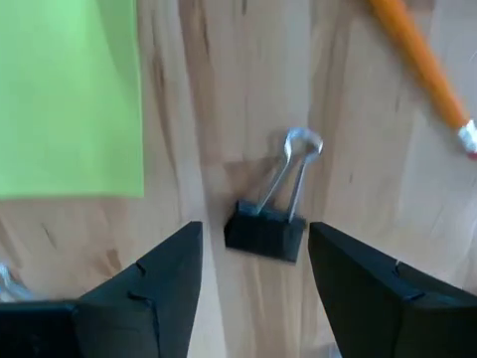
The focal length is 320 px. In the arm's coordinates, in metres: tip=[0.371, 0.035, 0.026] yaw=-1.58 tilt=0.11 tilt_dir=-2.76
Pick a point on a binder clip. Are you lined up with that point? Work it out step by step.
Binder clip: pixel (264, 229)
Going straight down, the gripper lands at: (251, 190)
Offset right in the picture ≈ 0.006 m
Offset up in the picture ≈ -0.017 m
Picture right, in the arm's axes = (cos(yaw), sin(yaw)) = (cos(-1.58), sin(-1.58)) = (-0.009, -1.000)
Picture up, in the arm's axes = (-sin(yaw), cos(yaw)) = (1.000, -0.009)
Move = offset right × picture right + offset up × picture up = 0.006 × (-0.009, -1.000) + (-0.017) × (1.000, -0.009) = (-0.017, -0.006) m
Target = tip + move = (0.371, 0.035) + (-0.017, -0.006) = (0.354, 0.029) m
Length of the move = √((-0.017)² + (-0.006)²) = 0.018 m
Lined up (within 0.02 m)? 0.018 < 0.02, so yes
